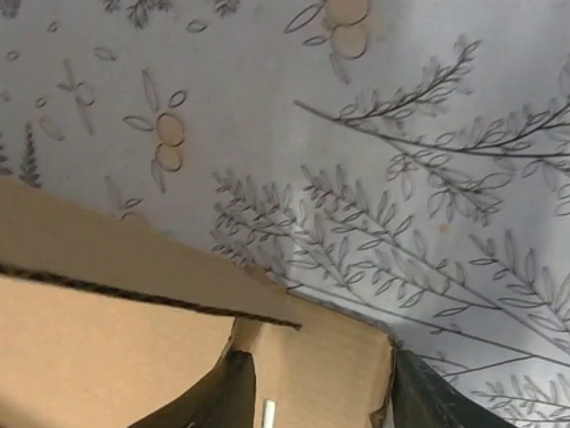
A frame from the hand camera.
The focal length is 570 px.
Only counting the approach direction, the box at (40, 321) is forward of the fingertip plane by 47 mm.
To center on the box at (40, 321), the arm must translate left.
